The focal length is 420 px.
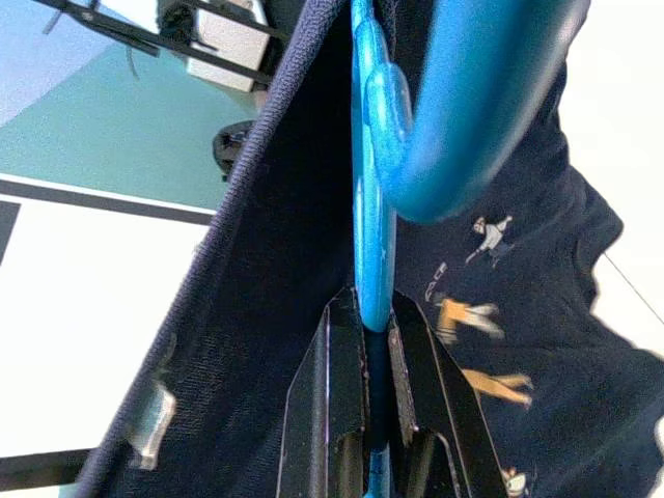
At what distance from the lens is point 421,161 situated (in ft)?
0.186

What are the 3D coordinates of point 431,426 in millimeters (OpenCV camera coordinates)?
(15, 29, 63)

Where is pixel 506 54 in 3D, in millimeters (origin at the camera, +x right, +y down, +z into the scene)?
(21, -22, 50)

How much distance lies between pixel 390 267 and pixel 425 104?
3.3 cm

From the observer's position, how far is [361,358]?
0.075 metres

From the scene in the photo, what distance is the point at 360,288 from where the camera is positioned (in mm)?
83

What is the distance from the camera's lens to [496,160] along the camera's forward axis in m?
0.055

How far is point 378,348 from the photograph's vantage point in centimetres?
8.1

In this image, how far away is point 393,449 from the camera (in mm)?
71

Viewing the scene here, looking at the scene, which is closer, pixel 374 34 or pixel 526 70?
pixel 526 70

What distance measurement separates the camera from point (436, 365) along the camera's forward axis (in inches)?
2.90

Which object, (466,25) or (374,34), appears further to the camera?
(374,34)

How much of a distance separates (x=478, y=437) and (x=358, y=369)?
0.021 metres

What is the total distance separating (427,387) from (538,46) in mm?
52

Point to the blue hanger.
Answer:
(374, 260)

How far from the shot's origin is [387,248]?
0.077 metres
